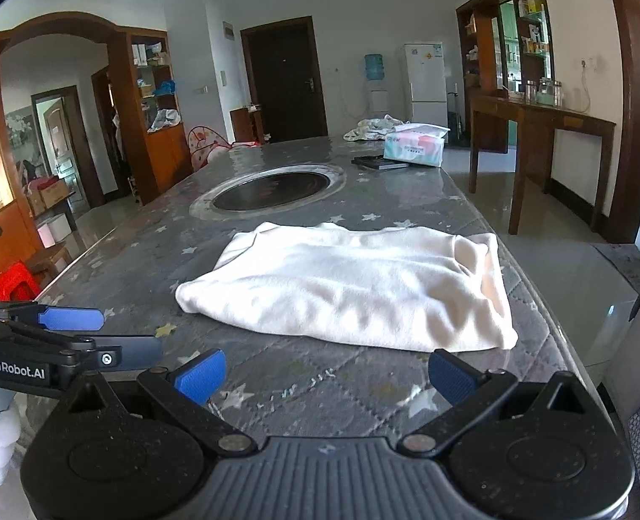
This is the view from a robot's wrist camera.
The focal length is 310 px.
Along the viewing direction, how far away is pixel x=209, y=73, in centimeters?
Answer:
321.5
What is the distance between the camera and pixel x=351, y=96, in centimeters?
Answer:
403.8
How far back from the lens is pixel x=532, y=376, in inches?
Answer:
6.7
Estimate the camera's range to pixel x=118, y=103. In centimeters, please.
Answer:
263.5
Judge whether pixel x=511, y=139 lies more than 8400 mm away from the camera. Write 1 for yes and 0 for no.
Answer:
0
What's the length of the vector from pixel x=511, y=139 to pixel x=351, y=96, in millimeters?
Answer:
2324
